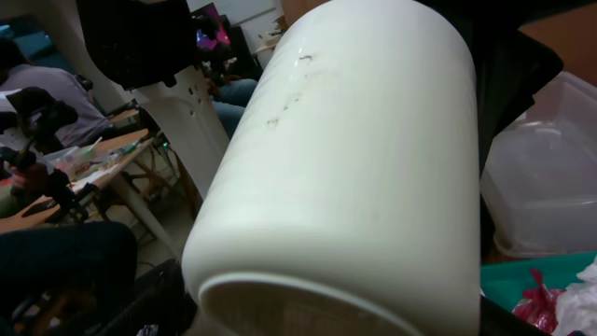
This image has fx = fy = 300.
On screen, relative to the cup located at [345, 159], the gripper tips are lower.
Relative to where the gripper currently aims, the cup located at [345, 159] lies 0.009 m to the right and 0.051 m up.
